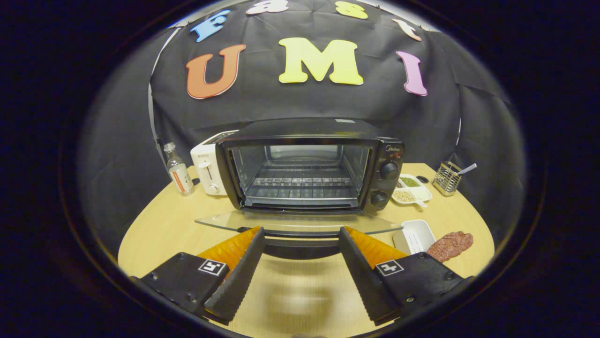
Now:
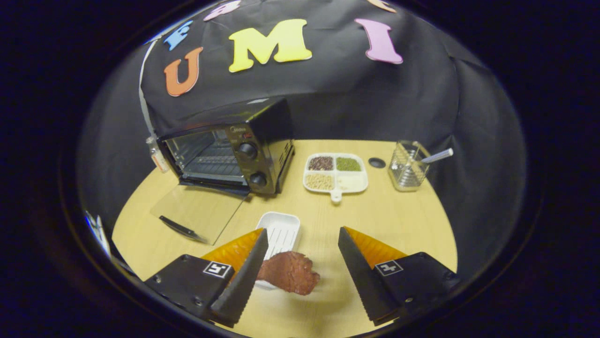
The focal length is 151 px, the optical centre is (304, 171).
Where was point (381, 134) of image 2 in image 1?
[408, 156]
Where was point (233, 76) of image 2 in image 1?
[282, 87]
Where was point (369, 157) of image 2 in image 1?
[416, 176]
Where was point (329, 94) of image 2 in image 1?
[374, 121]
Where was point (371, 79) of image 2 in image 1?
[404, 109]
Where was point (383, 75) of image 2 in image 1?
[411, 104]
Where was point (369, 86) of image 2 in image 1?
[403, 115]
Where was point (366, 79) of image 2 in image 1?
[401, 109]
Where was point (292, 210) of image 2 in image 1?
[399, 221]
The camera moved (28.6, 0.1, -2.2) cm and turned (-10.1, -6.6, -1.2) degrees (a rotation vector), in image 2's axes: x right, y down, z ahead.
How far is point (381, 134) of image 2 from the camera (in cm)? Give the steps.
Match in image 1: (408, 156)
Lens distortion: too large to triangulate
Depth by eye ~ 59.7 cm
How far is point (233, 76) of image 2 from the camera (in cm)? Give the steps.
Match in image 1: (282, 87)
Lens distortion: too large to triangulate
Depth by eye ~ 47.1 cm
